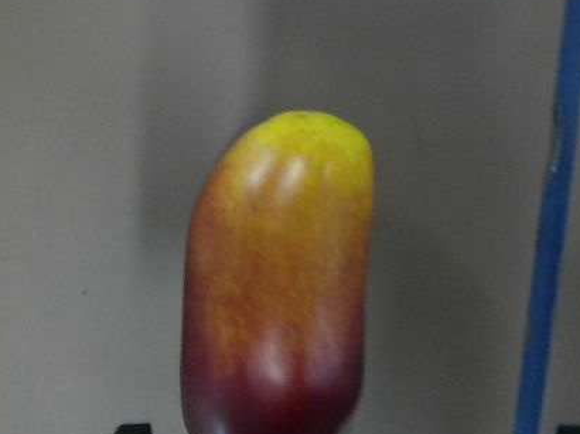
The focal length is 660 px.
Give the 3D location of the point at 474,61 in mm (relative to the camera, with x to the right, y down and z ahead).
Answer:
(69, -58, 248)

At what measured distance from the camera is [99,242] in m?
0.255

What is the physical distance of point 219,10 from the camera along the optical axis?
24.2cm

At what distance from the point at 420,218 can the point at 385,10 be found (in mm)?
79

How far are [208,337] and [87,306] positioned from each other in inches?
2.69

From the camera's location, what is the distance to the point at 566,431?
0.424ft

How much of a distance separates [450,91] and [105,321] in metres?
0.160

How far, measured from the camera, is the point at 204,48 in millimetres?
244

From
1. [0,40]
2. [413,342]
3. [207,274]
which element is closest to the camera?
[207,274]

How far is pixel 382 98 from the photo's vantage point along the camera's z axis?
0.819ft

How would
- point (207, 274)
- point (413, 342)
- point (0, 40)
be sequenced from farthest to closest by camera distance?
point (413, 342)
point (0, 40)
point (207, 274)

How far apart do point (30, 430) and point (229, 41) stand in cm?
17.3

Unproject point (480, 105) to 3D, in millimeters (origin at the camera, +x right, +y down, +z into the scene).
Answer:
(72, -42, 251)

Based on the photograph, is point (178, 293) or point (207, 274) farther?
point (178, 293)

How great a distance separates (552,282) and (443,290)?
4.1 cm

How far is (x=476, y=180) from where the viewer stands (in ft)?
0.840

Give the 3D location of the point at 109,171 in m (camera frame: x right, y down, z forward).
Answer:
(-0.068, -0.017, 0.251)

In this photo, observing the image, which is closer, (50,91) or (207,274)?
(207,274)

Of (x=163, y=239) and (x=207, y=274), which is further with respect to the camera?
(x=163, y=239)

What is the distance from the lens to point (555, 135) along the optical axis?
0.814 feet

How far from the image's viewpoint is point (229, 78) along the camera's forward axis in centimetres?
24.5

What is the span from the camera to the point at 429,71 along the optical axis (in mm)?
249

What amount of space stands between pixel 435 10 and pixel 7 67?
6.26 inches
